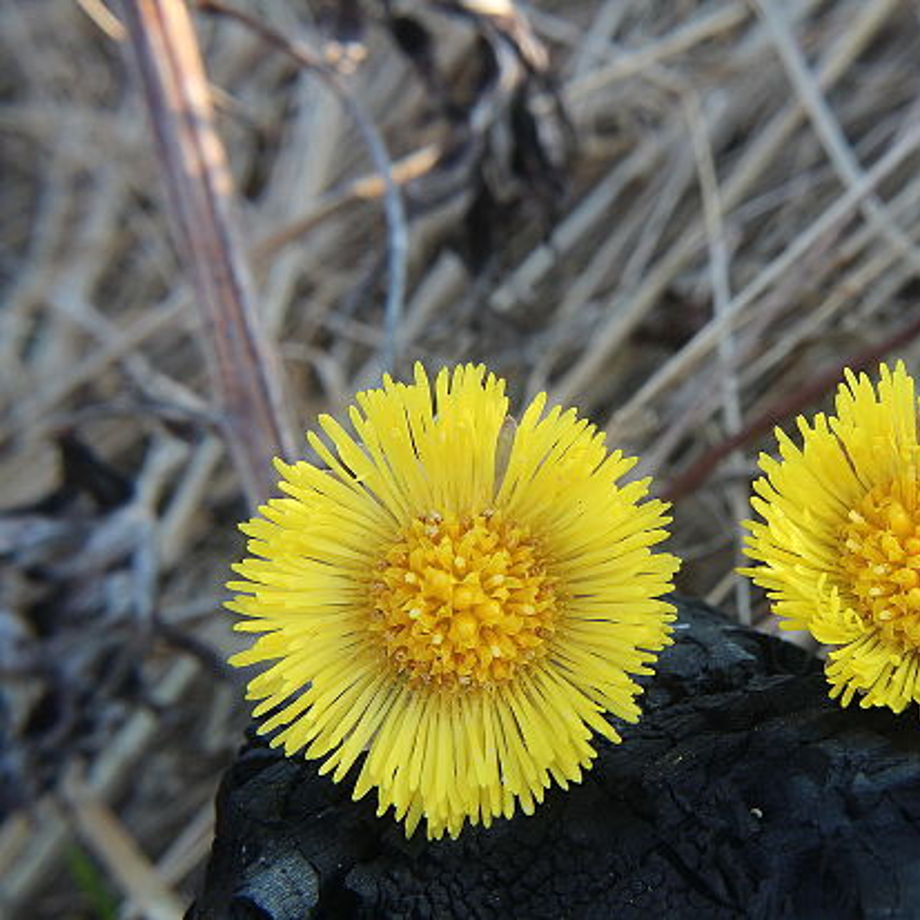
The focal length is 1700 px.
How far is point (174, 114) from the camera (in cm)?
14.0
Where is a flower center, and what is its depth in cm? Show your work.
Position in the image: (462, 602)
Edge pixels: (373, 602), (555, 600)
Span in the image = sqrt((555 - 373)**2 + (602 - 600)**2) = 182 px
Actual span ~ 1.1 cm
Distance = focal length * actual span / span in the image = 1700 * 1.1 / 182 = 10.3 cm
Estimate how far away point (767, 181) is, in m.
0.181
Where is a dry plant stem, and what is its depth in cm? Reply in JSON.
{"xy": [876, 348], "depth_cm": 15.0}
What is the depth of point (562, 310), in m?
0.176
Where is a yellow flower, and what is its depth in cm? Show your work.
Position in the image: (455, 598)
Edge pixels: (379, 811), (540, 397)
Span in the image = sqrt((540 - 379)**2 + (811 - 397)**2) = 444 px
Actual span ~ 2.7 cm
Distance = focal length * actual span / span in the image = 1700 * 2.7 / 444 = 10.3 cm
